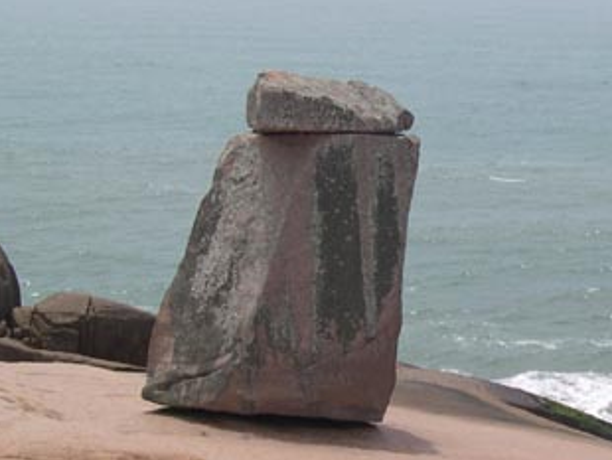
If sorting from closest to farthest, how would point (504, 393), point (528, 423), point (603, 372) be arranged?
1. point (528, 423)
2. point (504, 393)
3. point (603, 372)

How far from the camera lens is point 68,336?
22.6 meters

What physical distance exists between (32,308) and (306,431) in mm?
9997

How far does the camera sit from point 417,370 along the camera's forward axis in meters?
22.9

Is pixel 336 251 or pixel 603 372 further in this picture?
pixel 603 372

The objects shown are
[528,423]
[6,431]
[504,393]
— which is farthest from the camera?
[504,393]

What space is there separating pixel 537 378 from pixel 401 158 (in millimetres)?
22631

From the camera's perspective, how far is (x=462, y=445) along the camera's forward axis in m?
14.3

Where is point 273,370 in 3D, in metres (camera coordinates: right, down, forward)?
(-0.27, 1.16, 13.54)

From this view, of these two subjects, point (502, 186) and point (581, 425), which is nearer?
point (581, 425)

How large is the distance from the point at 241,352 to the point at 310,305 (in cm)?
70

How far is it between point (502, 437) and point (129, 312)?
8.74 m

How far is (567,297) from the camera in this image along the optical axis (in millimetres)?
42807

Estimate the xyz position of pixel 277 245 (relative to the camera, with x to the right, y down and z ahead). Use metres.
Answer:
(-0.23, 0.13, 13.54)

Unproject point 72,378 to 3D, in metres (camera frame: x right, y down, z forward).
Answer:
(-2.11, 1.34, 15.06)

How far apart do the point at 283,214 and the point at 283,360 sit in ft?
3.96

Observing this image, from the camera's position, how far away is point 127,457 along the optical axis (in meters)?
11.8

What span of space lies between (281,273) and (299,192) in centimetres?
69

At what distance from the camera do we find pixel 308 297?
1365cm

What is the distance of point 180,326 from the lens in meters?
13.9

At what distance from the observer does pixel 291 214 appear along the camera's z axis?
44.6ft

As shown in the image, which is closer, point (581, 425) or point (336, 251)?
point (336, 251)

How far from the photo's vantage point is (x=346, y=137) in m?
13.6
